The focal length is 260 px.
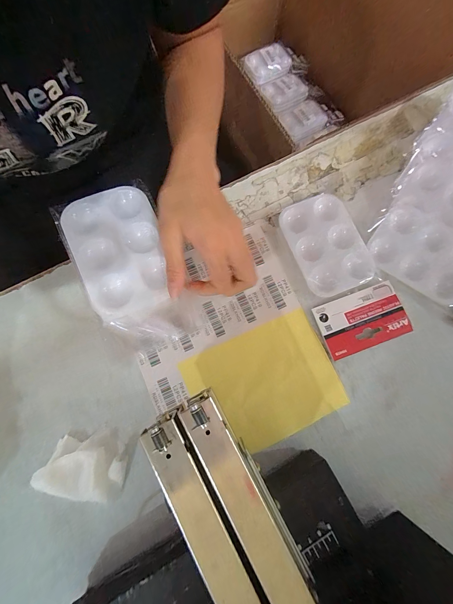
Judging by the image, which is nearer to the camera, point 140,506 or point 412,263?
point 140,506

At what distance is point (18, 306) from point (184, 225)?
0.231m

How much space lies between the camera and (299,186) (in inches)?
14.00

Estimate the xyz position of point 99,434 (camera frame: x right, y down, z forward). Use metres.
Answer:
(-0.133, 0.139, 0.276)

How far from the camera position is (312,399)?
29.1 centimetres

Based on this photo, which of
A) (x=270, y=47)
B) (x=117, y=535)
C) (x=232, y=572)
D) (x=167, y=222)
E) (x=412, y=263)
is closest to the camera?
(x=232, y=572)

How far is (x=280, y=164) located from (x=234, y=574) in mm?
416

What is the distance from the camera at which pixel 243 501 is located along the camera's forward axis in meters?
0.173

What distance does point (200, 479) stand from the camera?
0.174 meters

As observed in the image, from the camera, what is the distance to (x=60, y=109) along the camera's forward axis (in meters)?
0.216

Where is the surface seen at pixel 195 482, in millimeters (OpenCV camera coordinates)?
(-20, 119, 173)

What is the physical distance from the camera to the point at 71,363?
0.950 ft

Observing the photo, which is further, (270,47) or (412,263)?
(270,47)

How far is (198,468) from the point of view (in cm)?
17.5

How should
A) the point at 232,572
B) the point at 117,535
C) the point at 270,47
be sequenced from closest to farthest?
the point at 232,572 → the point at 117,535 → the point at 270,47

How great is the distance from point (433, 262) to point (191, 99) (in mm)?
329

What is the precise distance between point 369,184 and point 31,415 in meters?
0.499

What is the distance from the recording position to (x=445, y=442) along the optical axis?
0.289 meters

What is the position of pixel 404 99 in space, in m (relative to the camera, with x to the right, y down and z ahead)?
(0.263, -0.299, 0.391)

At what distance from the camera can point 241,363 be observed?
302mm

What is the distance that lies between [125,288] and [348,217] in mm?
277

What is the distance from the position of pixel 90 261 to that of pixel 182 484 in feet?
0.662

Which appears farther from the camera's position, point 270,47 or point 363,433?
point 270,47
